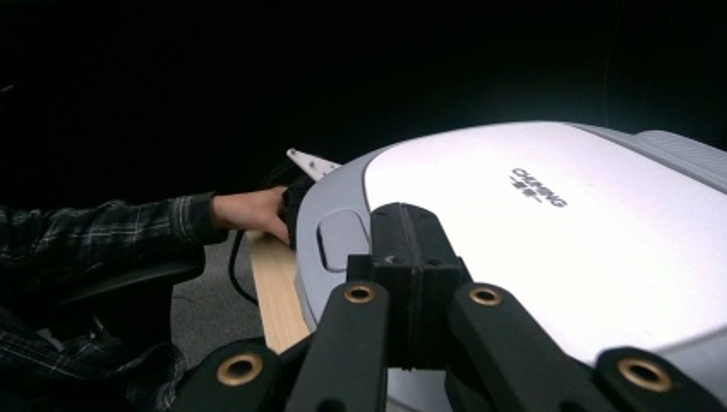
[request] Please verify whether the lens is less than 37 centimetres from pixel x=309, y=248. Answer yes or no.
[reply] Yes.
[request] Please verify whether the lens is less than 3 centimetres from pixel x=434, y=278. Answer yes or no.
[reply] No.
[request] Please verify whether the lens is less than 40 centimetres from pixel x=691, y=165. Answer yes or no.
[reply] Yes.
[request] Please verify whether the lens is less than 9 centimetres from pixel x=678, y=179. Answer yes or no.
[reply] No.
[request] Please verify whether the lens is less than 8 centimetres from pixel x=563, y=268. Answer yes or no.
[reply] No.
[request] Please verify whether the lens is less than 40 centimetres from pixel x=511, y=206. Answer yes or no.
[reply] Yes.
